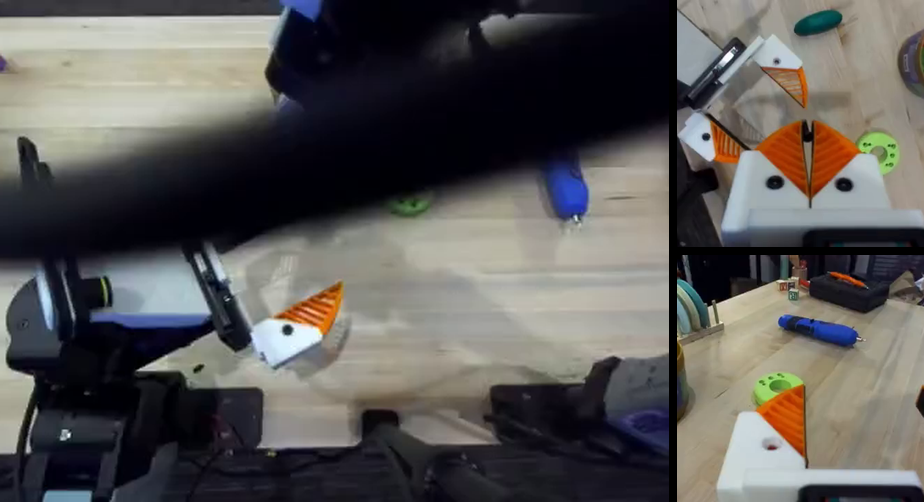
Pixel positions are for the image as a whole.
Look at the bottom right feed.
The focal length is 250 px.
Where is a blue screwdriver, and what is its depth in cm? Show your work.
Position in the image: (816, 328)
Edge pixels: (778, 319), (862, 340)
Size in the image = √((862 - 778)² + (340 - 319)²) = 87 px
Actual size ≈ 21.8 cm
Depth = focal length × actual size / size in the image = 250 × 21.8 / 87 = 62.6 cm
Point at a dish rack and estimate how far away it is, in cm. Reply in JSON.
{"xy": [682, 306], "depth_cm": 52.0}
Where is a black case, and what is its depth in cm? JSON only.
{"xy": [847, 289], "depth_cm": 78.3}
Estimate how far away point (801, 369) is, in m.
0.51
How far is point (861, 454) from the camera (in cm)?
34.8
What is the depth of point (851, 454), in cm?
34.7
